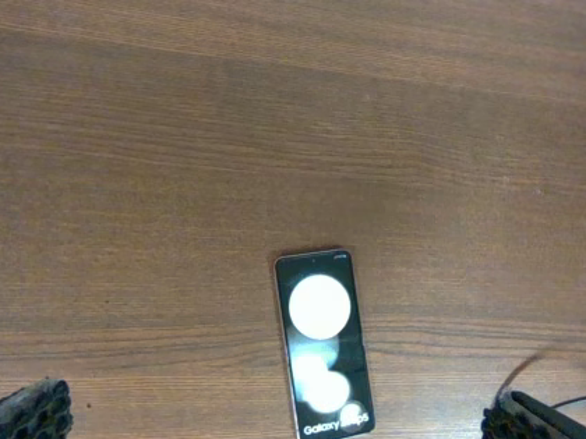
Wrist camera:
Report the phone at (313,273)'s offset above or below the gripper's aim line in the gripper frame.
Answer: 12.3 cm down
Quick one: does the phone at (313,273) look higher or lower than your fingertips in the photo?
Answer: Higher
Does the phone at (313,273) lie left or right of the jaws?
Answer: right
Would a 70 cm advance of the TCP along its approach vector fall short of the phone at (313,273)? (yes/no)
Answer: No
